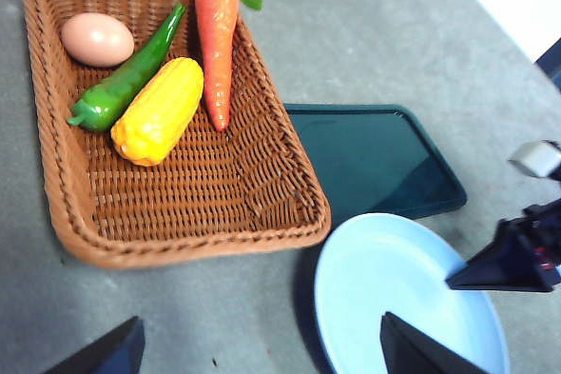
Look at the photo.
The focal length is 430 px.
Query: Would shifting the gripper to the left, as the camera sees it, shrink its sideways misalignment with the corn?
Result: yes
Query: Is it true that the green pepper at (x=101, y=105) is anywhere but the left half of the image?
Result: no
Query: Does the right side of the frame lie nearer to the peach-coloured egg at (x=97, y=40) than the left side does?
Result: no
Query: Cropping in from just one edge, from which edge, bottom or top, would the peach-coloured egg at (x=97, y=40) survive longer than the green pepper at (x=101, y=105)?
Result: bottom
Query: Suppose you trimmed away the right half of the picture. Would most of the plate at (x=382, y=262) remain?
Result: no
Query: Is 'go left' good advice for getting the gripper to the corn, judging by the camera view?
Result: yes
